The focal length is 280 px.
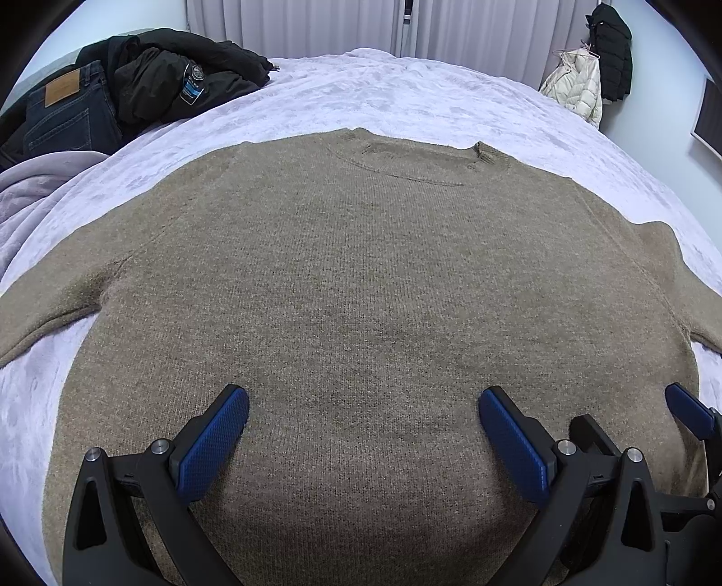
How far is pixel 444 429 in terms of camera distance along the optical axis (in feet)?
0.314

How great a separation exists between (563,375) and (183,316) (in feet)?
0.610

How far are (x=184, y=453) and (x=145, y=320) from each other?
0.285 ft

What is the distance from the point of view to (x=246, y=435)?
0.091 m

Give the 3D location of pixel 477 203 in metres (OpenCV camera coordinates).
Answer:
(0.081, -0.074, 0.177)

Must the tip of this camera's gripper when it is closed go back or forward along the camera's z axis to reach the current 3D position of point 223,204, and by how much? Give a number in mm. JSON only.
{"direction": "forward", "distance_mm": 28}

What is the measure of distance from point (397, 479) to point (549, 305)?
0.117 m

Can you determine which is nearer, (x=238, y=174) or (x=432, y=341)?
(x=432, y=341)

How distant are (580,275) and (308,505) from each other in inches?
7.63

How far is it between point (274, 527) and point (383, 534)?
0.039 meters

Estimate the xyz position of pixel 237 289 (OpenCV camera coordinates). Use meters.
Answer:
(-0.061, -0.009, 0.126)

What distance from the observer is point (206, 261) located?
0.134 m

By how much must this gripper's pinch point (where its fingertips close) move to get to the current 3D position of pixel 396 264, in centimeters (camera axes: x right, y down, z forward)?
(1.7, -5.7, 0.9)

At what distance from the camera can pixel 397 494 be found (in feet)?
0.268

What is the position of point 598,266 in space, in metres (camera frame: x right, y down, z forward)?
(0.168, -0.030, 0.146)

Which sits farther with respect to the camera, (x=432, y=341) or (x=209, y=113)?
(x=209, y=113)

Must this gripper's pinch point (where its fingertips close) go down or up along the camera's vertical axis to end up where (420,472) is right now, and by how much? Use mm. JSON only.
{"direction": "down", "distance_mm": 24}

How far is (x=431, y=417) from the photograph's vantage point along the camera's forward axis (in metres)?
0.099

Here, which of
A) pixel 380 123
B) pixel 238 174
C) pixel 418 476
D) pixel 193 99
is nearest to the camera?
pixel 418 476

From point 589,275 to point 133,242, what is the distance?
304mm

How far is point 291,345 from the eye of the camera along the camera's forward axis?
0.368ft

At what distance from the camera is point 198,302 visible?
4.75 inches

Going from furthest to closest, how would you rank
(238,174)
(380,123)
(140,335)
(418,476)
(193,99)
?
1. (193,99)
2. (380,123)
3. (238,174)
4. (140,335)
5. (418,476)

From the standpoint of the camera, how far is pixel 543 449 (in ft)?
0.204

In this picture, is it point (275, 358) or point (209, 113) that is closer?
point (275, 358)

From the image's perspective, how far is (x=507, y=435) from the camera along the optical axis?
7.9 cm

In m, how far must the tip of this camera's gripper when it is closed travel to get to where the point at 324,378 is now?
0.030
